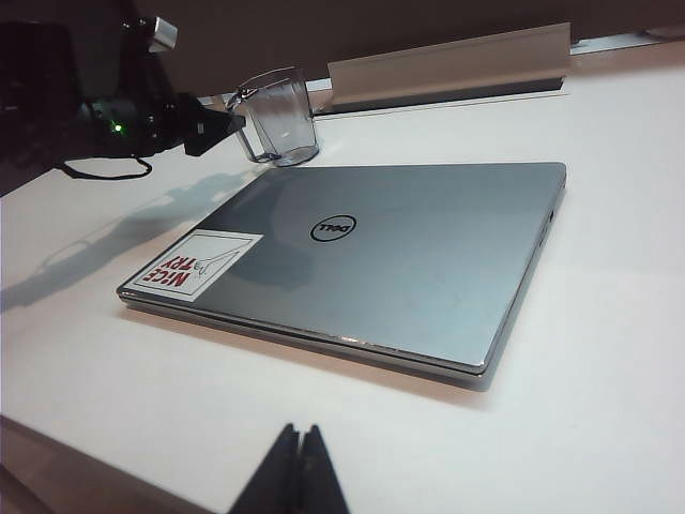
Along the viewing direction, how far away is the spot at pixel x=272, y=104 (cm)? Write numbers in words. fifty-six centimetres
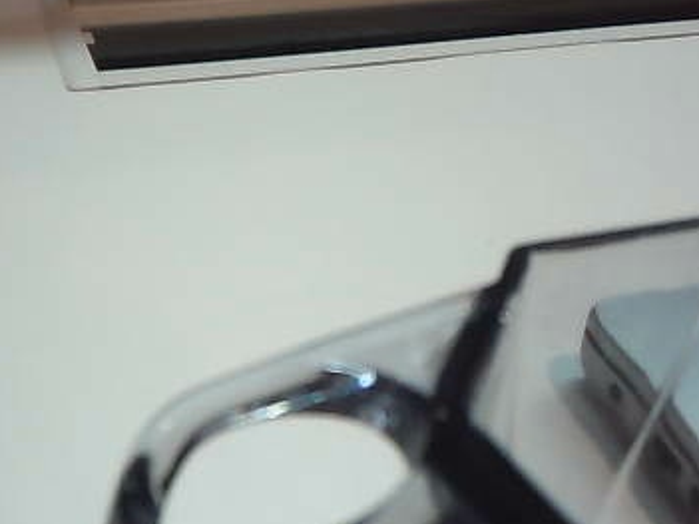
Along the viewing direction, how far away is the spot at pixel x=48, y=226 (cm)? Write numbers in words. twenty-eight centimetres
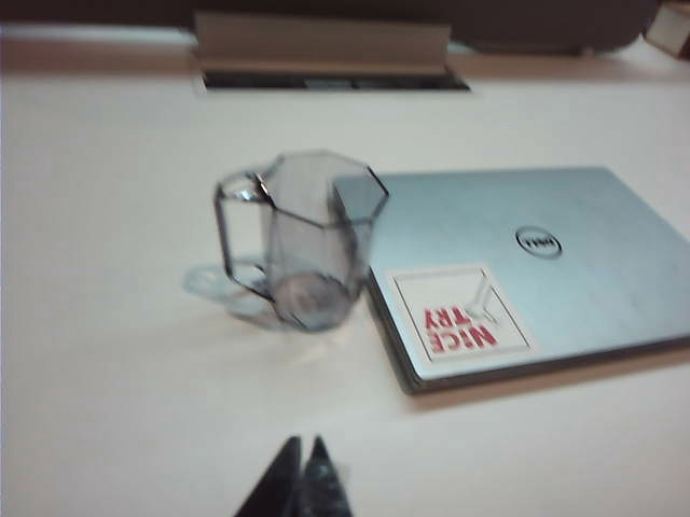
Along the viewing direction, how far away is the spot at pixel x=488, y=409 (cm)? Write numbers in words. thirty-three centimetres
